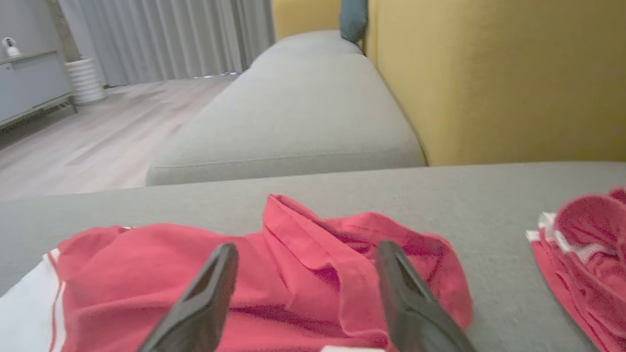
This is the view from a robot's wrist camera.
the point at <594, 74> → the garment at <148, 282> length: 0.609 m
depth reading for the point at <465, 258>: 0.276 m
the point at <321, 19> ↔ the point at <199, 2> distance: 1.556 m
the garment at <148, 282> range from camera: 0.207 m
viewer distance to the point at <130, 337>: 0.186 m
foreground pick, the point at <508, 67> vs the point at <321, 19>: The point at <508, 67>
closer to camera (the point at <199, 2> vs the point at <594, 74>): The point at <594, 74>
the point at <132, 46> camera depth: 3.761 m
